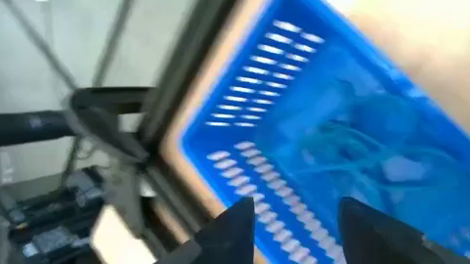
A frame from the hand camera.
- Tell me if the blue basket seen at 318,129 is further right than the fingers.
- yes
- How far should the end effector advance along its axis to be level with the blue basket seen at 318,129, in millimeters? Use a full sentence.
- To be level with the blue basket seen at 318,129, the gripper must still advance 99 mm.
